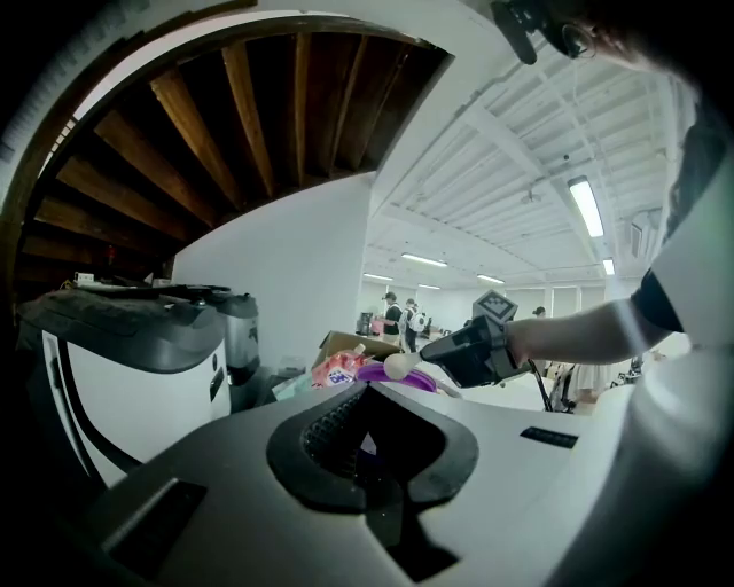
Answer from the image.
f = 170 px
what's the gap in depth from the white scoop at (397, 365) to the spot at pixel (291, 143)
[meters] Around 0.56 m
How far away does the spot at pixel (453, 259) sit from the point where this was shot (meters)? Around 3.93 m
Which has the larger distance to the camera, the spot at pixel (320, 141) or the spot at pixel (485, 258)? The spot at pixel (485, 258)
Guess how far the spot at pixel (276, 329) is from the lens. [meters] Around 1.35 m
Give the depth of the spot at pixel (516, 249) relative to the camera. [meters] Around 2.86 m
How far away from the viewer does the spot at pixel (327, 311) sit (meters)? Around 1.50 m
